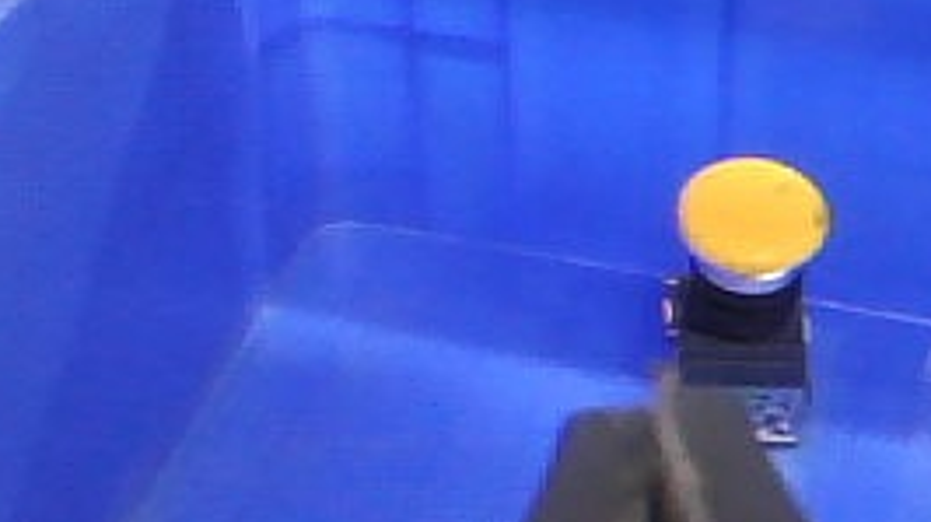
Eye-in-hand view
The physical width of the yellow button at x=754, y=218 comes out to 3.6 centimeters.
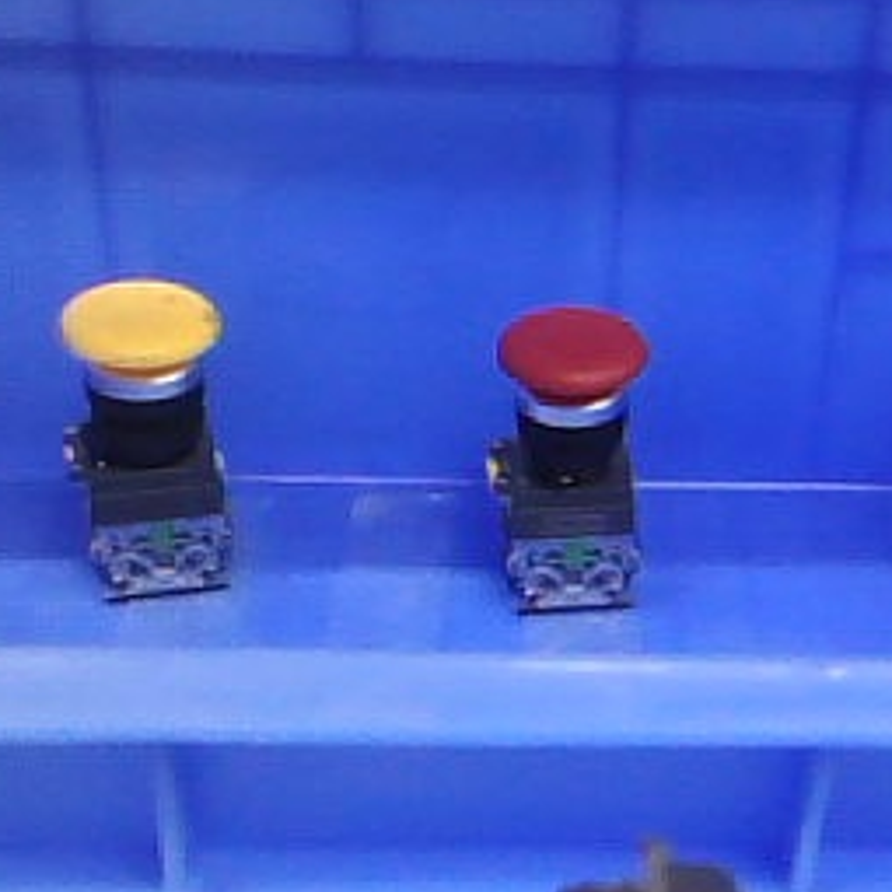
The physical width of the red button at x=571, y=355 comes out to 3.6 centimeters.
